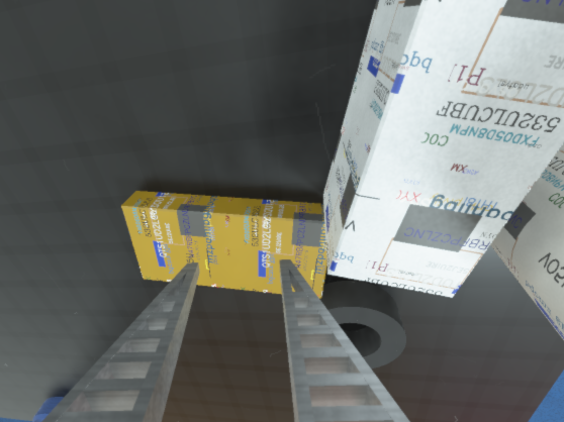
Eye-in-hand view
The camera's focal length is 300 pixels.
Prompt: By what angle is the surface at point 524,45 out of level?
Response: 0 deg

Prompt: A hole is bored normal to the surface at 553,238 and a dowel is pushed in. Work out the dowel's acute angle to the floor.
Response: 0 deg

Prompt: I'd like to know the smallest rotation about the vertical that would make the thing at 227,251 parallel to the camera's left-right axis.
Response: 2 deg

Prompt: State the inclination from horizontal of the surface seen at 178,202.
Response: 90 deg

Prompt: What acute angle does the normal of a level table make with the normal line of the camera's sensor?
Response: 32 deg

